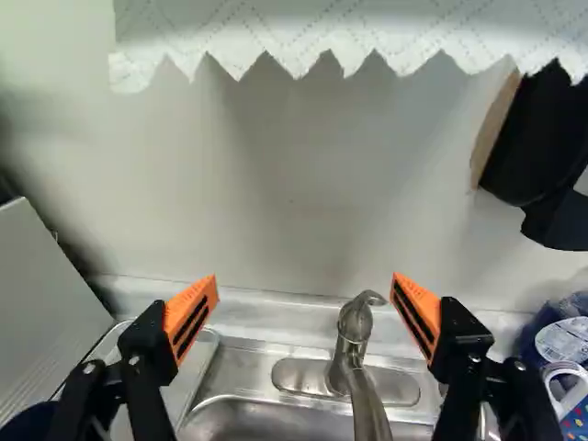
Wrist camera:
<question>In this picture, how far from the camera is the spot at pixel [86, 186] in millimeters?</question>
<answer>Maybe 362 millimetres.</answer>
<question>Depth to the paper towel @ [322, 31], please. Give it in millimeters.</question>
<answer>I'd say 81 millimetres.</answer>
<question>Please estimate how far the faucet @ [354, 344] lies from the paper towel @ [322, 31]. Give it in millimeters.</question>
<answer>~326 millimetres</answer>
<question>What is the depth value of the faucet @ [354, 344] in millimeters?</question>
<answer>About 301 millimetres.</answer>
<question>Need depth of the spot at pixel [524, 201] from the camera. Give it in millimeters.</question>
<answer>Somewhere near 233 millimetres.</answer>
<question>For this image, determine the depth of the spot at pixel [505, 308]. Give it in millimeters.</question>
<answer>Roughly 404 millimetres from the viewpoint.</answer>
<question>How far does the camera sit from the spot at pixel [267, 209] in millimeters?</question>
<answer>I'd say 347 millimetres.</answer>
